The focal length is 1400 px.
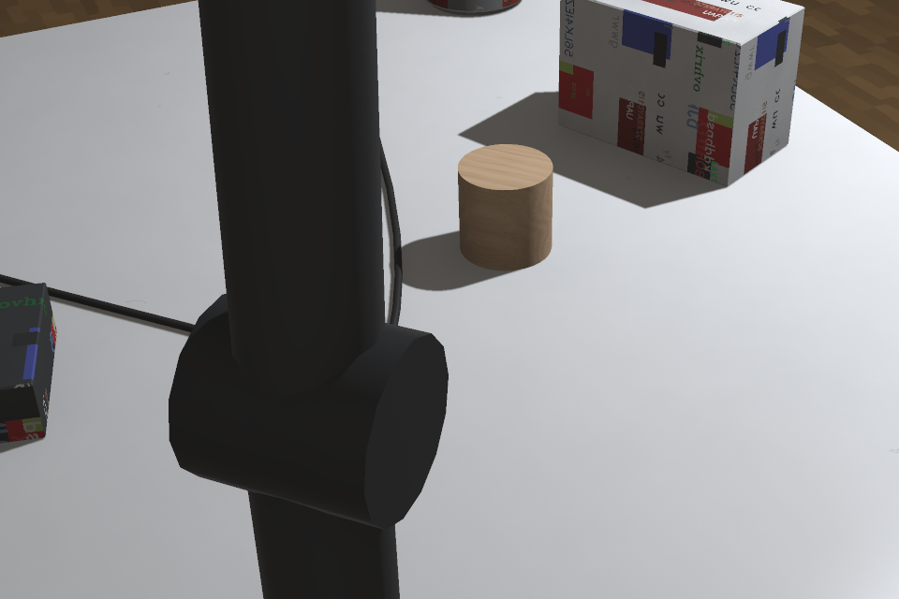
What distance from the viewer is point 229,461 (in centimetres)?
36.3

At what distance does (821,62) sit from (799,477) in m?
1.981

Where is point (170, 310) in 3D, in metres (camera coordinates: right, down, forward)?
(-0.135, 0.005, 0.679)

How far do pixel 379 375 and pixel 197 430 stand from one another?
5.2cm

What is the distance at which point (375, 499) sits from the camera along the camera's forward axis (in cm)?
35.5

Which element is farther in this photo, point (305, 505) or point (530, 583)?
point (530, 583)

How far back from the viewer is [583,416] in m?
0.603

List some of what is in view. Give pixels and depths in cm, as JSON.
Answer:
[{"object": "box", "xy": [682, 79], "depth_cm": 75.0}]

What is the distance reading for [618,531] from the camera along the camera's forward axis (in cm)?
54.4

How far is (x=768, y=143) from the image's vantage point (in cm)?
78.0

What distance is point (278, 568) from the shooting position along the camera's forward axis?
0.389 metres

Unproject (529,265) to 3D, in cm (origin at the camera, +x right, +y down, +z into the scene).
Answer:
(4.0, -1.7, 70.1)

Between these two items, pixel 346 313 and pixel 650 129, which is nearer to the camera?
pixel 346 313

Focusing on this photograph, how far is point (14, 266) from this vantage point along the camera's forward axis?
71.6cm

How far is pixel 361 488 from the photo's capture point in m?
0.347

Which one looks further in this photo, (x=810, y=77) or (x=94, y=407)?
(x=810, y=77)

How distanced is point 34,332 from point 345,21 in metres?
0.355

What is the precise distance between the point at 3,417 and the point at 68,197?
213 millimetres
